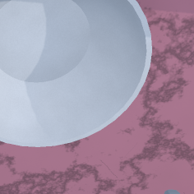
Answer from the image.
<question>closer to camera: pixel (84,10) or pixel (134,104)?
(A) pixel (134,104)
(B) pixel (84,10)</question>
<answer>(B) pixel (84,10)</answer>
<question>Pixel (92,143) is how far from the camera?
(A) 15.0 cm
(B) 34.1 cm
(C) 22.6 cm
(D) 51.5 cm</question>
<answer>(B) 34.1 cm</answer>
<question>Is it more than 50 cm from the camera to the bowl at pixel (44,54)?
(A) No
(B) Yes</question>
<answer>(A) No</answer>
